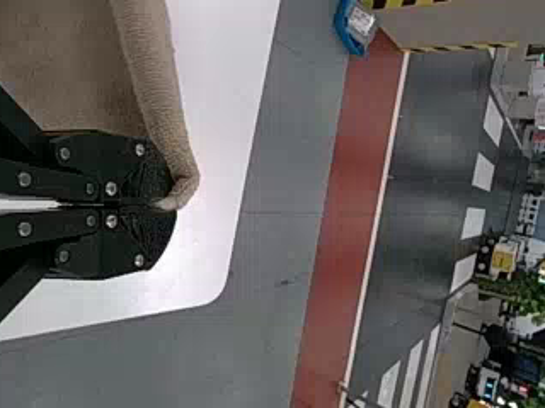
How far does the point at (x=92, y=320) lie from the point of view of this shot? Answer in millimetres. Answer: 437 millimetres
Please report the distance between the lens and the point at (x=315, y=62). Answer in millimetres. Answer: 1989 millimetres
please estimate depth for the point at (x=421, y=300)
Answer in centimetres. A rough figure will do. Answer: 463 centimetres
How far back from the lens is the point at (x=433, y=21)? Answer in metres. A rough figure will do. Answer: 2.21 metres
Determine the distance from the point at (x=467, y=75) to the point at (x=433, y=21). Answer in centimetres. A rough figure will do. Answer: 279 centimetres
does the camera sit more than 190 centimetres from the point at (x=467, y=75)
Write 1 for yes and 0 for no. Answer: 1
